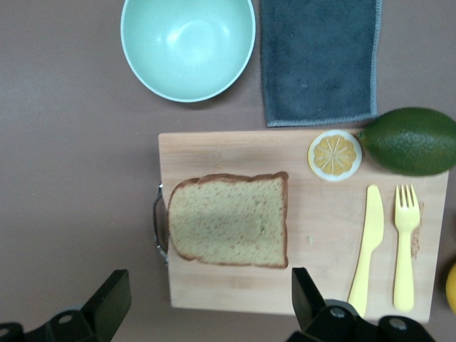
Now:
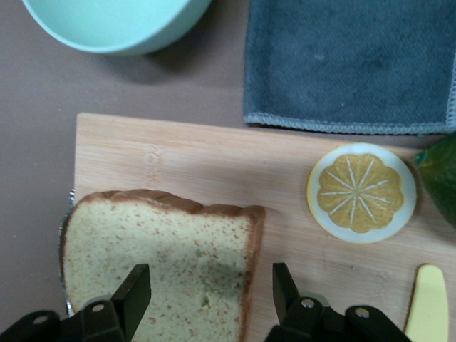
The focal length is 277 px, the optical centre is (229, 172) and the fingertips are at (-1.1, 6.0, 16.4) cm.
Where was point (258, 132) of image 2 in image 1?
[277, 131]
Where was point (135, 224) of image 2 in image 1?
[215, 194]
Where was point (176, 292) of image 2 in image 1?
[245, 227]
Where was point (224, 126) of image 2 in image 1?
[254, 129]
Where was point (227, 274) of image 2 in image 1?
[273, 210]
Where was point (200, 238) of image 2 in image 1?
[255, 194]
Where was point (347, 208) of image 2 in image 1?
[329, 164]
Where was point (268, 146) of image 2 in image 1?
[284, 138]
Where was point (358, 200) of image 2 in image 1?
[335, 159]
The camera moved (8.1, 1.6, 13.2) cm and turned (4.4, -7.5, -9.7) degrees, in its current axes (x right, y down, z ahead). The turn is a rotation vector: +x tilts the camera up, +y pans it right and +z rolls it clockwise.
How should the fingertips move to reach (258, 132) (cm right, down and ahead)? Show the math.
In image 1: (277, 131)
Lens distortion: small
Without the rotation = (277, 131) rotated by (-4.4, 7.5, 9.7) degrees = (319, 163)
Shift in x = 319 - 258 = 61 px
Pixels from centre = 319 - 229 = 90 px
Depth = (focal length * move right - pixels from centre * move ahead) / shift = (277 * 8.1 - 90 * 13.2) / 61 = (2243.7 - 1188) / 61 = 1055.7 / 61 = 17.3 cm
Right of the camera = (x - centre x) * depth / focal length = (258 - 229) * 17.3 / 277 = 1.8 cm
Down from the camera = (y - centre y) * depth / focal length = (132 - 172) * 17.3 / 277 = -2.5 cm
Offset = (right, down, depth) - fingertips = (1.8, -2.5, 17.3) - (-1.1, 6.0, 16.4) = (2.9, -8.5, 0.9) cm
If I closed now, would that point be between the fingertips? no
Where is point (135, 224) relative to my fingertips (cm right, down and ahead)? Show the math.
In image 1: (215, 194)
Lens distortion: small
Without the rotation = (215, 194) rotated by (-4.4, 7.5, 9.7) degrees = (246, 216)
Shift in x = 246 - 135 = 111 px
Pixels from centre = 246 - 229 = 17 px
Depth = (focal length * move right - pixels from centre * move ahead) / shift = (277 * 8.1 - 17 * 13.2) / 111 = (2243.7 - 224.4) / 111 = 2019.3 / 111 = 18.2 cm
Right of the camera = (x - centre x) * depth / focal length = (135 - 229) * 18.2 / 277 = -6.2 cm
Down from the camera = (y - centre y) * depth / focal length = (224 - 172) * 18.2 / 277 = 3.4 cm
Offset = (right, down, depth) - fingertips = (-6.2, 3.4, 18.2) - (-1.1, 6.0, 16.4) = (-5.1, -2.6, 1.8) cm
If I closed now, would that point be between the fingertips? no
